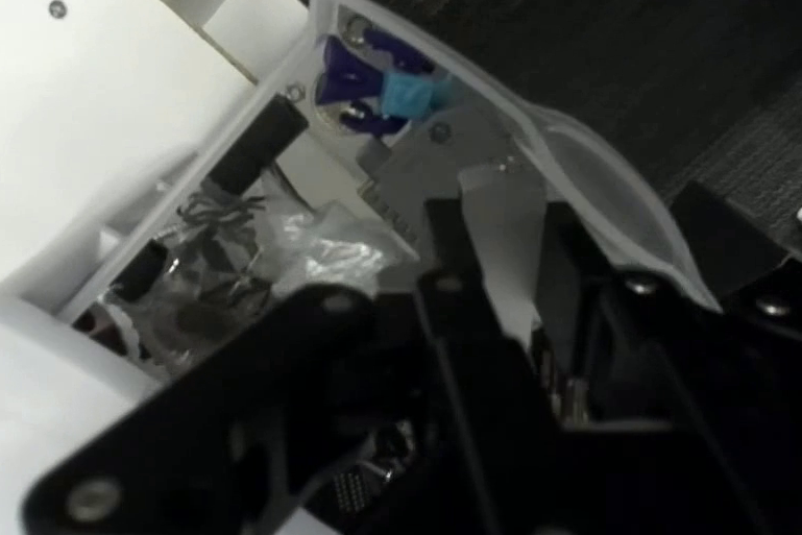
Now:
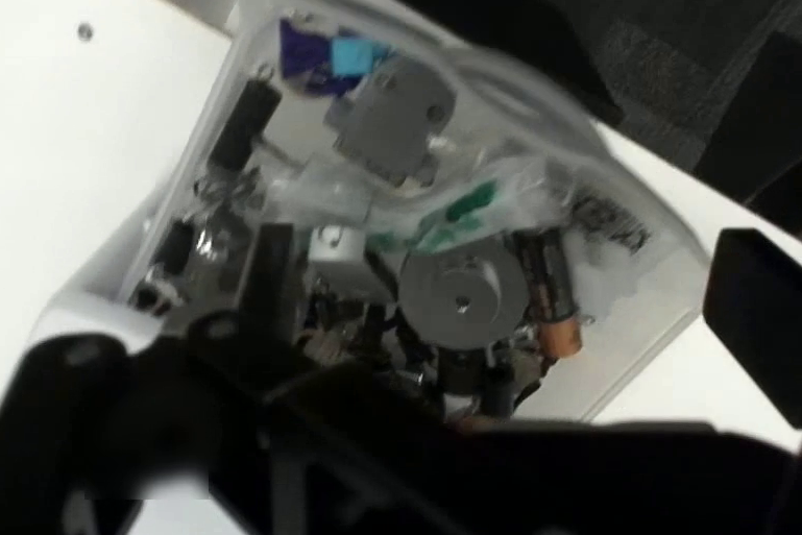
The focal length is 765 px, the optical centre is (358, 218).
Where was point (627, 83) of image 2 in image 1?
hidden
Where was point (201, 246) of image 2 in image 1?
[171, 273]
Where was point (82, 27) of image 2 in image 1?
[55, 5]
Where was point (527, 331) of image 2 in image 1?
hidden
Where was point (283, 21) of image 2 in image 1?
[332, 40]
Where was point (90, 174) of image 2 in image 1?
[20, 170]
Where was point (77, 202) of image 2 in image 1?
out of view
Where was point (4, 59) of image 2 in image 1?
out of view
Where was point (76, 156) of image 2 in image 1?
[9, 146]
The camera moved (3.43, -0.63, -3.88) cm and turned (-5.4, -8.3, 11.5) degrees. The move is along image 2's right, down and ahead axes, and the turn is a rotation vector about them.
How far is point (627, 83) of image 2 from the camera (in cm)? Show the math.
Same point in image 1: hidden, so can't triangulate
Estimated depth ~ 111.4 cm
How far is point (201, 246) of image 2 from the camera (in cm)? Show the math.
Same point in image 1: (171, 273)
Lens distortion: small
Corrected for the turn = (171, 273) rotated by (5.4, 8.3, -11.5) degrees = (292, 225)
Parallax in x = 292 - 201 = 91 px
Pixels from centre = 292 - 358 = -66 px
Depth = (focal length * move right - pixels from centre * move ahead) / parallax = (765 * 3.43 - (-66) * (-3.88)) / 91 = (2623.95 - 256.08) / 91 = 2367.87 / 91 = 26.0 cm
